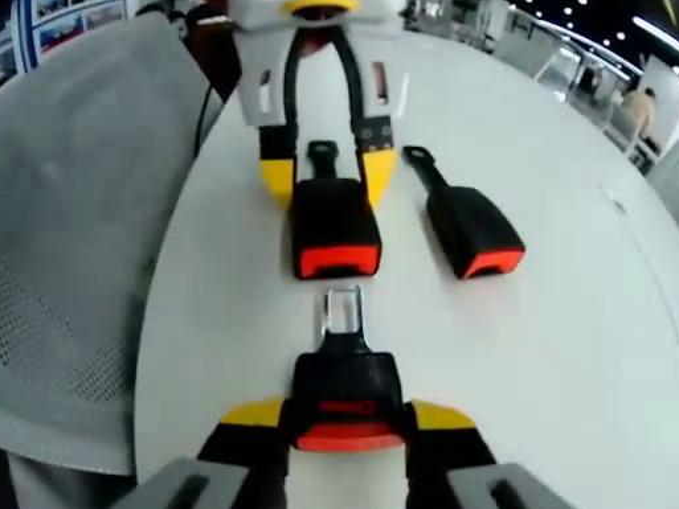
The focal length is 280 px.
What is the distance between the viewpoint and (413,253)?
0.181 m

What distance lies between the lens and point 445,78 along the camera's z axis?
48.7cm

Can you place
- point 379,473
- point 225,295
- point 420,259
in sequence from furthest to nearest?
point 420,259
point 225,295
point 379,473

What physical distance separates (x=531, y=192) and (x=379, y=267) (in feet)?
0.708

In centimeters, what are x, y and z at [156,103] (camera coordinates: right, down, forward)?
(-18.4, -16.0, 21.1)

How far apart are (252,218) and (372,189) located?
0.086m

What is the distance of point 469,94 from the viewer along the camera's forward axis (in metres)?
0.434

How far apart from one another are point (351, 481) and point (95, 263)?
20.1 centimetres

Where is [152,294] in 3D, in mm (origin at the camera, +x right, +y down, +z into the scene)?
(-121, 23, 151)

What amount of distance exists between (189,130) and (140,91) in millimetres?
88

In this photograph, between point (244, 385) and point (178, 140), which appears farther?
point (178, 140)

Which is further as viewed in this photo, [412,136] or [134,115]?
[412,136]

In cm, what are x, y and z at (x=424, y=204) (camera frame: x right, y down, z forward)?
(6.7, -4.0, 21.2)

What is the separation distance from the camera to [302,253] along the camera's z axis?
0.478ft

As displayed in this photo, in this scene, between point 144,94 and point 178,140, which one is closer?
point 144,94

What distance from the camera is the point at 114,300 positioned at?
0.145 m

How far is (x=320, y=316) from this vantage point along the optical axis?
0.491 feet

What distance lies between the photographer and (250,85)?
129 mm

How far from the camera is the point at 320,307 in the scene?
15.3cm

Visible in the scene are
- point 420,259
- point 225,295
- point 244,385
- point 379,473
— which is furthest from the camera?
point 420,259

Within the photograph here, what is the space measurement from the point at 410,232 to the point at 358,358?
0.341ft

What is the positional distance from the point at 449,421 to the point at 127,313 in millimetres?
202

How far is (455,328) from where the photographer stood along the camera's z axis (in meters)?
0.149
